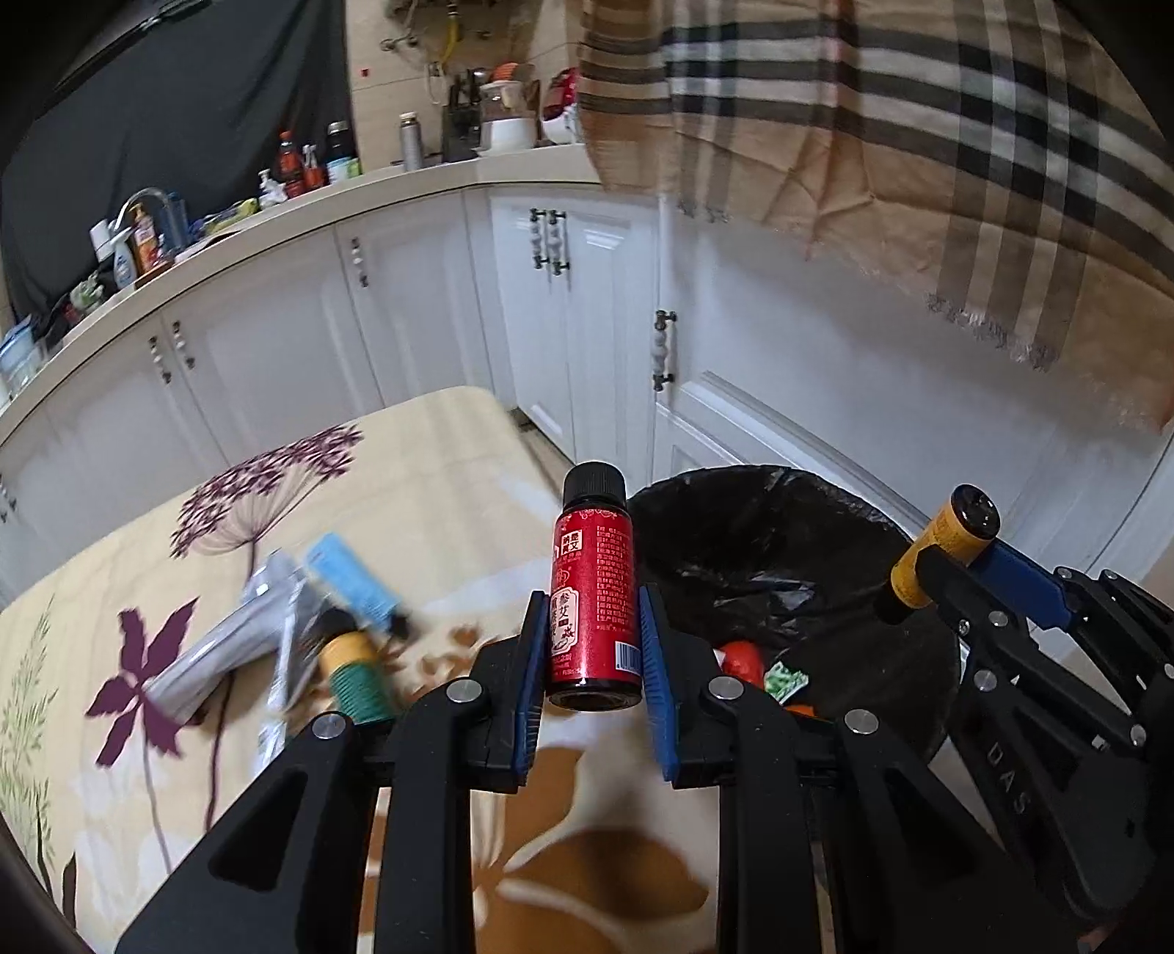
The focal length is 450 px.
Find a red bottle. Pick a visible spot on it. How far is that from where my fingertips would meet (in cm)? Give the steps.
Where the fingertips would meet: pixel (592, 609), depth ≈ 13.1 cm
Red bottle: pixel (593, 577), depth ≈ 11.0 cm
Forward = object depth − fingertip depth = 11.0 − 13.1 = -2.1 cm
Right of the fingertips ≈ 0.0 cm
Down from the fingertips ≈ -1.4 cm
Total distance = √(forward² + right² + down²) = √((-2.1)² + 0.0² + (-1.4)²) = 2.5 cm
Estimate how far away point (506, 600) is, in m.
0.18
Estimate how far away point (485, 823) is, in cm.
11.7
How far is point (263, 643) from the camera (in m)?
0.15
